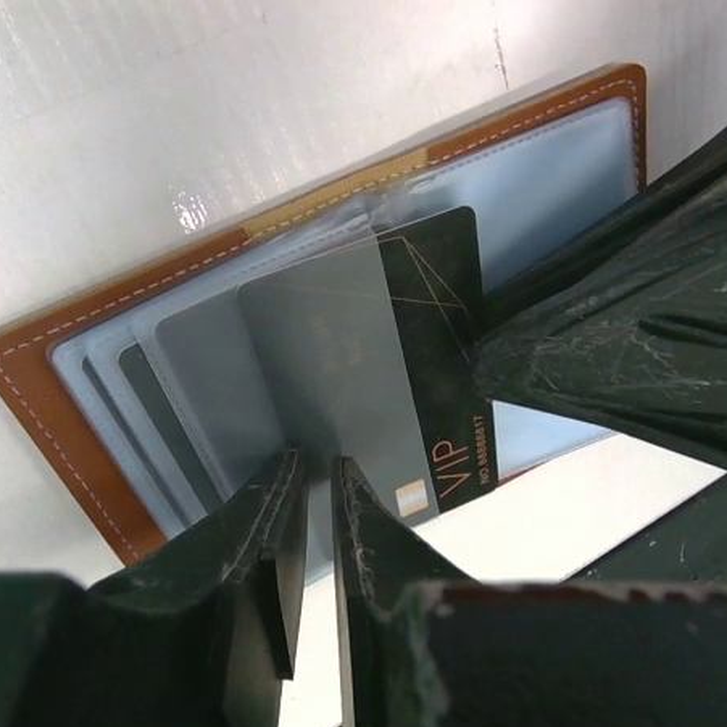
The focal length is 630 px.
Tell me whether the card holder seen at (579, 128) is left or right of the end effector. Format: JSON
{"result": "right"}
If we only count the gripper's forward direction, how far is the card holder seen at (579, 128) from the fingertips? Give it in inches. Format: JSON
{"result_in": 2.2}
